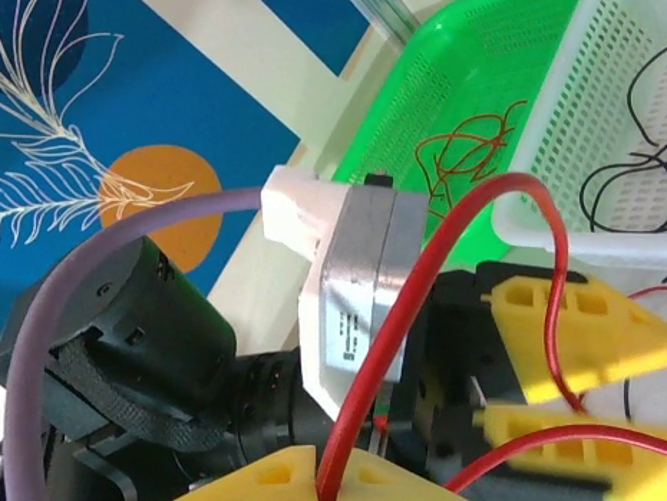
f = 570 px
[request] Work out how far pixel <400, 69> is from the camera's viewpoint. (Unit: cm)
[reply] 77 centimetres
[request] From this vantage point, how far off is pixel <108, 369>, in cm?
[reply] 18 centimetres
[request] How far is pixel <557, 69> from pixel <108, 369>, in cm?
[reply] 50 centimetres
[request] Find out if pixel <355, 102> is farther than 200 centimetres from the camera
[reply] nope
